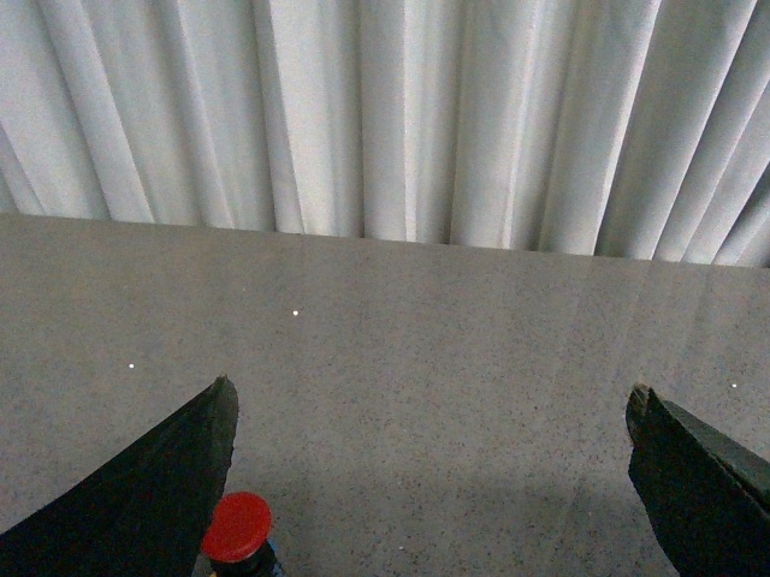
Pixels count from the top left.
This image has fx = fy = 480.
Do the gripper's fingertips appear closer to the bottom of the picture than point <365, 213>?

Yes.

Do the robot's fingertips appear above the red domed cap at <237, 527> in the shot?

Yes.

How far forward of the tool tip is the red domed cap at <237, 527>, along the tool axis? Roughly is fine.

7 cm.

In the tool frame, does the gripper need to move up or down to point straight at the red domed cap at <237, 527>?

Down.

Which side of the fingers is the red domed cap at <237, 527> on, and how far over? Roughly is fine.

Left 8 cm.

